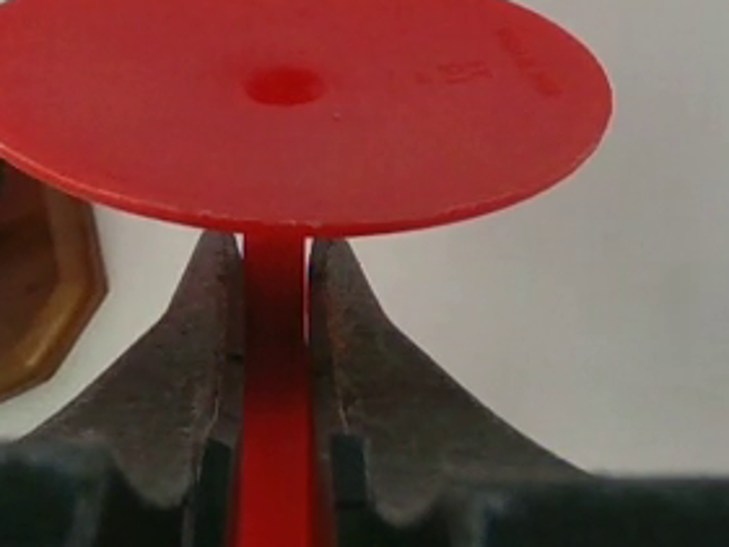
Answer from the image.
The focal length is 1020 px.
- depth to pixel (398, 89) (mm): 114
- which nearer pixel (245, 76) or pixel (107, 237): pixel (245, 76)
- pixel (294, 418) observed depth (mm): 111
- nearest pick (pixel (709, 302), pixel (110, 182)): pixel (110, 182)
- range to pixel (245, 164) (mm): 101
